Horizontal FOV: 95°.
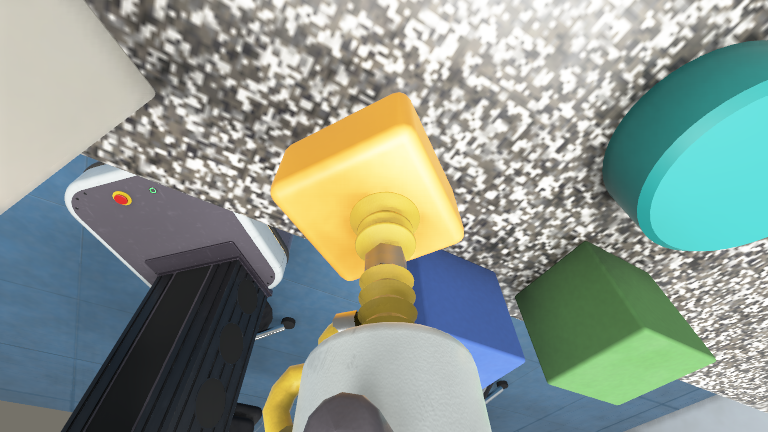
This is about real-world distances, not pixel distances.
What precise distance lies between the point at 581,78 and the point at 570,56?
0.017 meters

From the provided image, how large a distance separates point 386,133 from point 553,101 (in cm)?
17.0

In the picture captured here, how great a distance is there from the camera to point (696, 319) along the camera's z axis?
0.389 meters

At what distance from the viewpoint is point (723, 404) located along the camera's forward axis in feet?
7.809

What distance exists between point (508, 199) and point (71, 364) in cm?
269.4

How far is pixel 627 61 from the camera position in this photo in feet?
0.700

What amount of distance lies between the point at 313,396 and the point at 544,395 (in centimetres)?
282.5

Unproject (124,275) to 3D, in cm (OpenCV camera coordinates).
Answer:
(-113.8, 26.1, 154.3)

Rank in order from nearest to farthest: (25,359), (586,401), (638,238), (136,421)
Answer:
(638,238)
(136,421)
(25,359)
(586,401)

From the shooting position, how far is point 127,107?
0.588 ft

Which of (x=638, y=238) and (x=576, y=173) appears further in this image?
(x=638, y=238)

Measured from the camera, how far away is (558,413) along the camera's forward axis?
2576 millimetres

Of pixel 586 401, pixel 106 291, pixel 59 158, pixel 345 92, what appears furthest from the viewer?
pixel 586 401

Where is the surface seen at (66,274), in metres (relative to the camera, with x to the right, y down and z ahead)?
(-1.382, 0.255, 1.531)

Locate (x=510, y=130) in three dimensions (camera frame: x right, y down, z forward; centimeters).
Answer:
(8.6, -5.8, 24.0)

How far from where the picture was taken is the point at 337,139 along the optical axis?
120 millimetres

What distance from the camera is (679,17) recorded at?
19.9 centimetres

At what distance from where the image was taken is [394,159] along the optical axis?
10.9cm

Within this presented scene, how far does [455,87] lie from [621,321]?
0.668 ft

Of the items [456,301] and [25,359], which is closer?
[456,301]

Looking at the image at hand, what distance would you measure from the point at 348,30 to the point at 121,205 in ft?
3.519

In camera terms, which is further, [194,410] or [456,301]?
[194,410]

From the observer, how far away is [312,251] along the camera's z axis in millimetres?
1473
